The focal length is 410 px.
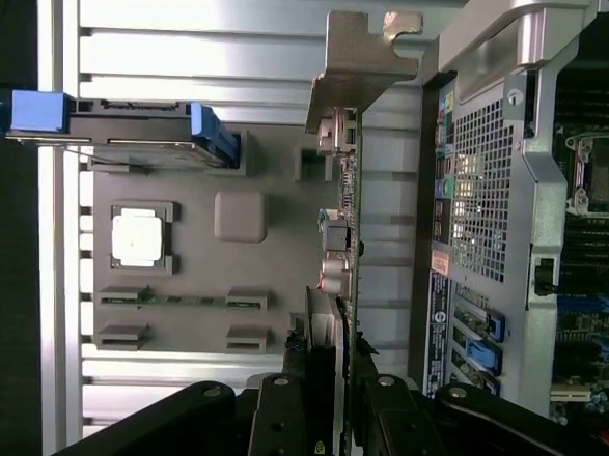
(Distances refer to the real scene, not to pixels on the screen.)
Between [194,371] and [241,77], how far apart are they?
0.903ft

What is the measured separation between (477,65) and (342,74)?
0.246 metres

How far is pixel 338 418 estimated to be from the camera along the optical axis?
12.3 centimetres

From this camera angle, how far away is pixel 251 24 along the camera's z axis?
363mm

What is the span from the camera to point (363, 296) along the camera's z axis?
0.382m

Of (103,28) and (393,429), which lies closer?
(393,429)

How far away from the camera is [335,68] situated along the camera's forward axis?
10.8 centimetres

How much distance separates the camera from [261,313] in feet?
1.231

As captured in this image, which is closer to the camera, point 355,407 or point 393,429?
point 393,429

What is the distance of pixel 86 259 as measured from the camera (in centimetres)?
37.4

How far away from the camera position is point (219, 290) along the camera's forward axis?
0.373 meters

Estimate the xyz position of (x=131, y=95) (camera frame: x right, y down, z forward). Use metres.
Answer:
(-0.156, -0.120, 0.367)

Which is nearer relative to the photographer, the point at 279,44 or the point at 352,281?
the point at 352,281

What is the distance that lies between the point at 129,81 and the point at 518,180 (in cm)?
32.8

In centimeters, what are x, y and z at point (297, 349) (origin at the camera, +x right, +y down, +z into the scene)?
(-0.2, 4.0, 13.5)

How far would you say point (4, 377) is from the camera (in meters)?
1.248

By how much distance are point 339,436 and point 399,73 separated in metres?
0.107

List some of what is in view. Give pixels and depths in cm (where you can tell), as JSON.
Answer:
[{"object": "bare silver bracket", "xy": [363, 60], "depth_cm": 10.8}, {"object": "gpu", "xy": [353, 231]}]
